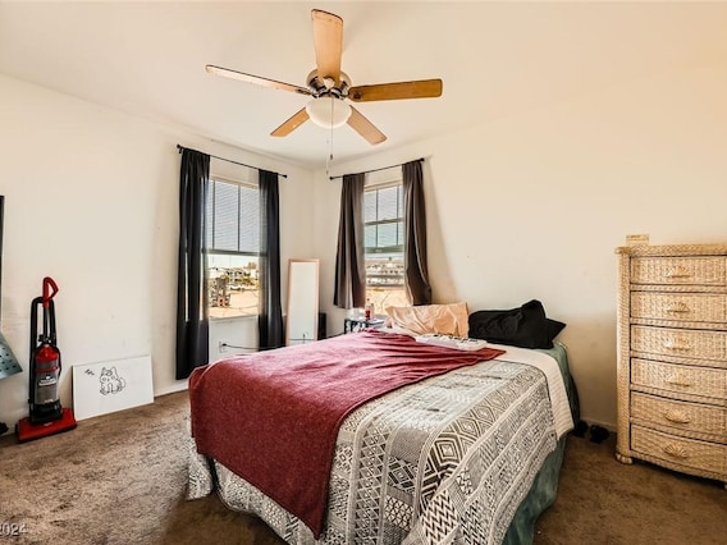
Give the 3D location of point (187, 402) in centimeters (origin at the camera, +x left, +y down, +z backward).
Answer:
(167, 123, -321)

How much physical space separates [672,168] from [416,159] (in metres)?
2.13

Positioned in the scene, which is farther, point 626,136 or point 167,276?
point 167,276

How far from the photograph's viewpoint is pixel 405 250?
3.69m

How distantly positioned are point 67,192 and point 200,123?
4.16 feet

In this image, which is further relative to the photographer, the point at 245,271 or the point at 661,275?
the point at 245,271

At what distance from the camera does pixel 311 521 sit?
1233mm

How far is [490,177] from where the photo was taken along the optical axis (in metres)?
3.21

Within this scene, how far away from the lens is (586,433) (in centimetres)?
256

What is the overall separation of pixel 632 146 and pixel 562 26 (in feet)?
3.78

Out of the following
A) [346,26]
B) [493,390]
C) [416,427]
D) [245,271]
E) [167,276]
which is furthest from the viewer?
[245,271]

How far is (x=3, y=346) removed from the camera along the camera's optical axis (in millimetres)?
2475

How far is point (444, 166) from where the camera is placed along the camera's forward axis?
3512 mm

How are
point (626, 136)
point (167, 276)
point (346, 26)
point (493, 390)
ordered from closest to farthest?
1. point (493, 390)
2. point (346, 26)
3. point (626, 136)
4. point (167, 276)

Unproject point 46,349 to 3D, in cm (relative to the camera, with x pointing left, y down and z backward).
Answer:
(237, 58, -254)

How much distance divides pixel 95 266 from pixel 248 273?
4.77 feet

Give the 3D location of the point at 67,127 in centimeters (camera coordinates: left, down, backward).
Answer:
(245, -120, -280)

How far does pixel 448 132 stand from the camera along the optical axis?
3.46m

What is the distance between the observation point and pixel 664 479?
1.97 metres

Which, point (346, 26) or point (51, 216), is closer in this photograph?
point (346, 26)

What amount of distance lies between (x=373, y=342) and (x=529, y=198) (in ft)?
6.14

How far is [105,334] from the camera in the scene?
3.01 metres

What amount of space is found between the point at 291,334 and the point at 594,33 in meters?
3.89
